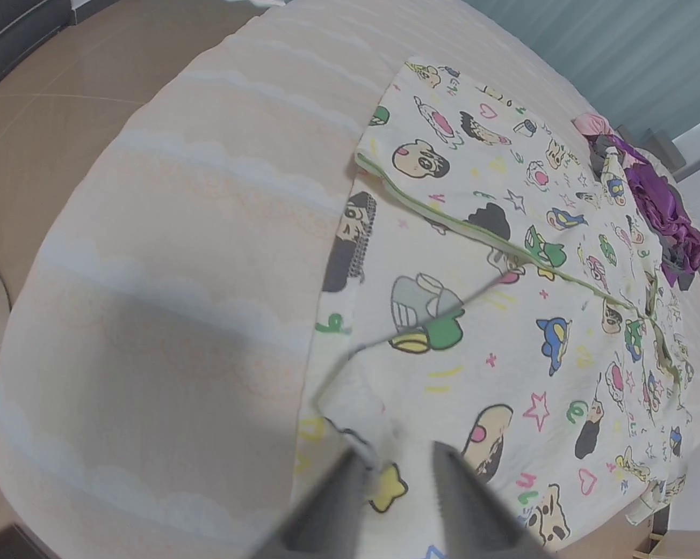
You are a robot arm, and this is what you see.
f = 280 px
Input: In this image, which is closer: point (307, 423) or point (622, 352)?
Output: point (307, 423)
Input: Could you work out the distance between point (574, 497) and point (622, 352)?
Output: 16.1 centimetres
Input: Point (330, 218) — depth?
Output: 14.6 centimetres
Input: What's the additional depth of point (521, 189) compared with point (574, 497)?
Output: 11.3 centimetres
Input: Tell me the distance between the camera and point (190, 267).
Output: 11.4 centimetres
Input: Along the viewing direction, how far away is point (294, 312)?
Output: 11.9 centimetres
